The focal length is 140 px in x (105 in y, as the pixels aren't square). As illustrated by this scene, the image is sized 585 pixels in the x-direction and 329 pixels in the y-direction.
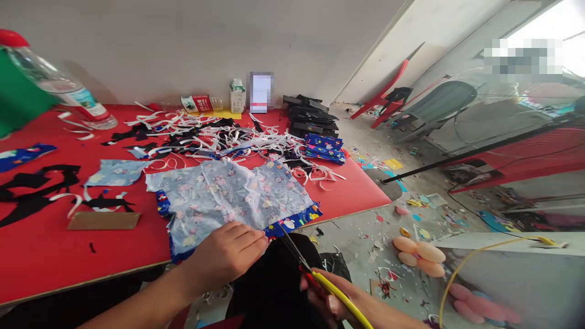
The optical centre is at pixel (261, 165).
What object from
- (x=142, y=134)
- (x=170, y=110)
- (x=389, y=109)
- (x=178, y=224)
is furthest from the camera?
(x=389, y=109)

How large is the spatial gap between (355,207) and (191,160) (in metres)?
0.449

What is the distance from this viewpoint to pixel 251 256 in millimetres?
201

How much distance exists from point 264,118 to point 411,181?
2048mm

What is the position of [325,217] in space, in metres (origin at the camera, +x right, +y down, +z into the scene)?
(0.149, 0.160, 0.331)

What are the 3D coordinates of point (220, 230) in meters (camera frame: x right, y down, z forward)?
(-0.069, 0.145, 0.238)

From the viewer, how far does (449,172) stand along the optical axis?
192.1 centimetres

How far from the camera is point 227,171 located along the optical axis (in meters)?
0.345

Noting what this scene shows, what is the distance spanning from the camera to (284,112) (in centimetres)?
61.3

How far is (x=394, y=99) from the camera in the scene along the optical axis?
69.63 inches

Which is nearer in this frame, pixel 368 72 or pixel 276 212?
pixel 276 212

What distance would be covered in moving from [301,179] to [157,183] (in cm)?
34.9

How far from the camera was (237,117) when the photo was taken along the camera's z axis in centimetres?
53.4

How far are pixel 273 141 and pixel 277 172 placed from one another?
154 millimetres

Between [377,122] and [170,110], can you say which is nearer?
[170,110]

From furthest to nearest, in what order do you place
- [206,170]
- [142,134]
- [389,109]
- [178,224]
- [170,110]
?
[389,109] > [170,110] > [142,134] > [206,170] > [178,224]

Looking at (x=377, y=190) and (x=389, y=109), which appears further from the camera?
(x=389, y=109)

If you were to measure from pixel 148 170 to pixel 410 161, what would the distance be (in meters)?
2.615

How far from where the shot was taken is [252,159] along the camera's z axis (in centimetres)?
40.5

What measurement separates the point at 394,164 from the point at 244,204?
2046 mm

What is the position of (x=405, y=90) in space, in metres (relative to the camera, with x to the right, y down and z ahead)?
(1.643, -1.125, 1.624)

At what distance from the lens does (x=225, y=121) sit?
487mm

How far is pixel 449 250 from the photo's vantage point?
105.5 centimetres
